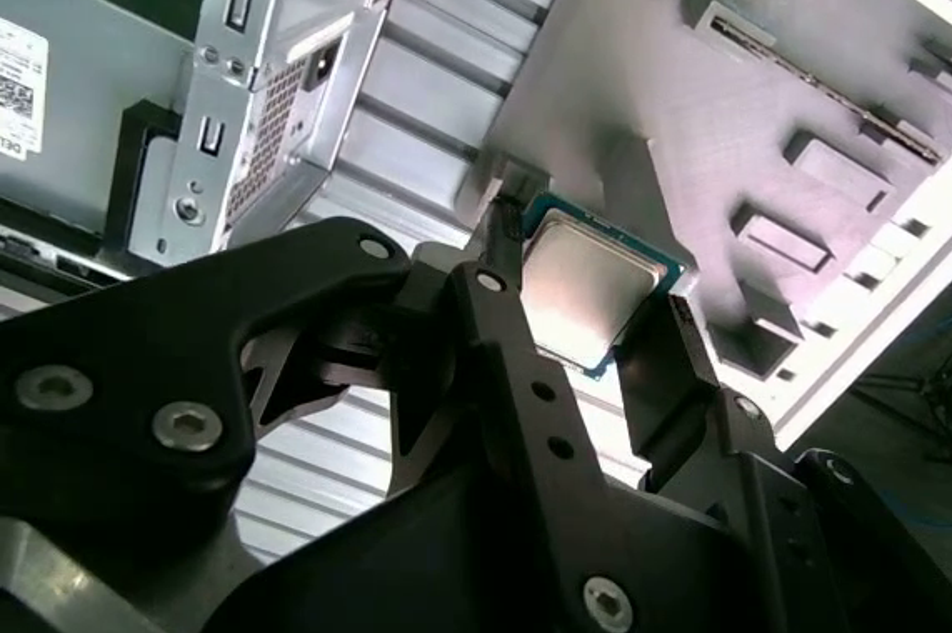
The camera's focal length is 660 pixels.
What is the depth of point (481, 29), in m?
0.33
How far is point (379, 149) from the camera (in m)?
0.36
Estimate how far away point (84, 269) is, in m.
0.22
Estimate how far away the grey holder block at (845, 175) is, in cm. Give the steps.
Actual span ≈ 6.0 cm
Edges: (791, 143), (885, 200)
Span in the image = √((885 - 791)² + (200 - 143)²) = 110 px
Depth = focal length · actual span / span in the image = 660 · 6.0 / 110 = 36.0 cm
